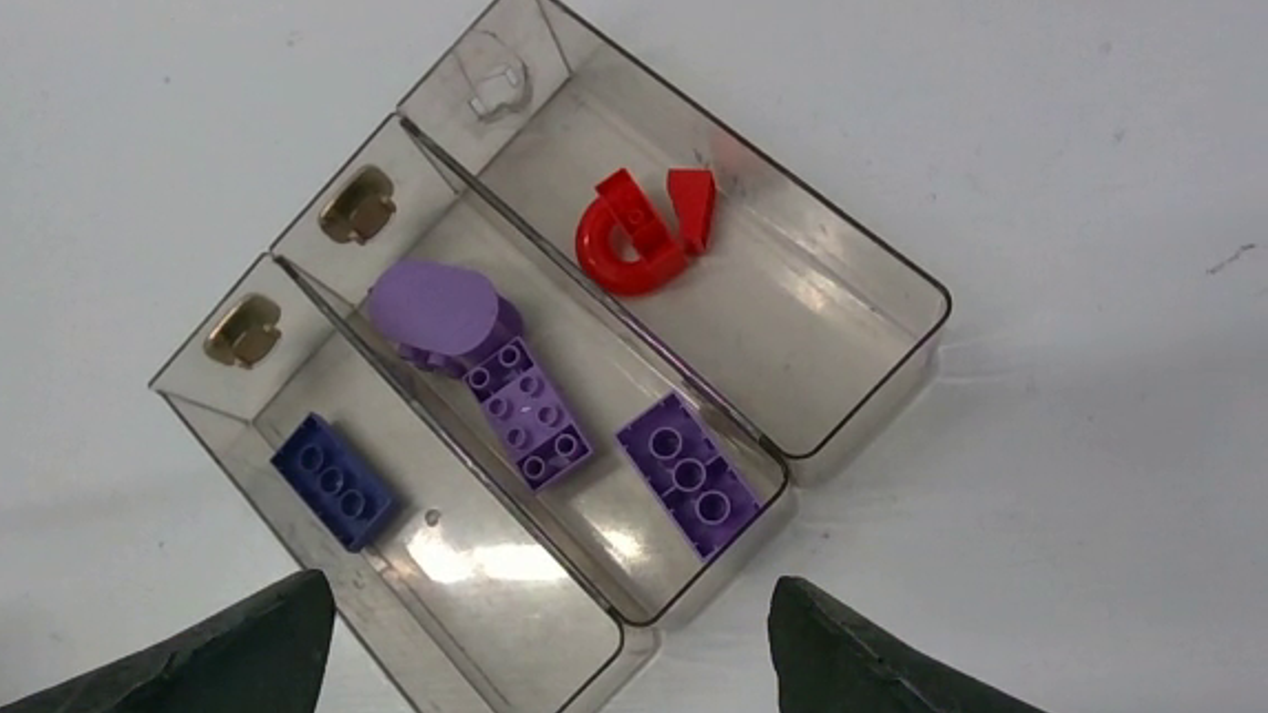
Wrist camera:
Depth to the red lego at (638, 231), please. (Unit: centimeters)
37 centimeters
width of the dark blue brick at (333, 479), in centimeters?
3 centimeters
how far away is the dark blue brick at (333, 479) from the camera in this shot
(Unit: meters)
0.40 meters
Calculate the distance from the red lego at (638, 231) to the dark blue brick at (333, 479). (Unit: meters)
0.18 meters
